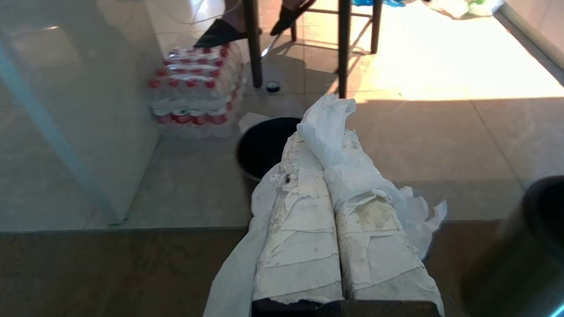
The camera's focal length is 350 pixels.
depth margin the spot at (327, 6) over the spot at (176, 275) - 1.118m
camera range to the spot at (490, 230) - 0.873m
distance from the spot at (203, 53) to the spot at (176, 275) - 0.744m
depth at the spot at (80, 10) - 0.825m
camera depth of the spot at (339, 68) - 1.190m
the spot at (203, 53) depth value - 1.215m
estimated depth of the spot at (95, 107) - 0.875m
